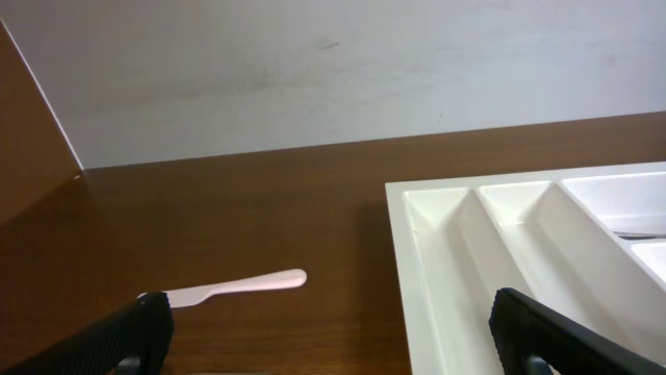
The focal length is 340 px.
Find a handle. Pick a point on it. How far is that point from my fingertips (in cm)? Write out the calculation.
Where the fingertips would meet: pixel (331, 308), depth ≈ 9.5 cm
Handle: pixel (285, 279), depth ≈ 33.2 cm
Forward = object depth - fingertip depth = 33.2 - 9.5 = 23.7 cm
Right of the fingertips ≈ -4.7 cm
Down from the fingertips ≈ 5.6 cm
Distance = √(forward² + right² + down²) = √(23.7² + (-4.7)² + 5.6²) = 24.8 cm
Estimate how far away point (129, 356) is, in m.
0.078
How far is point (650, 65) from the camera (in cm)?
53.4
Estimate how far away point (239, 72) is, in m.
0.551
